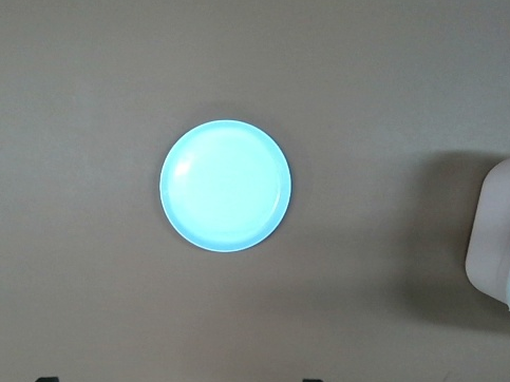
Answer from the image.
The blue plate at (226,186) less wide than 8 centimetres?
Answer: no
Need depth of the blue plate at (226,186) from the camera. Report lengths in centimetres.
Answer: Around 58.9 centimetres.
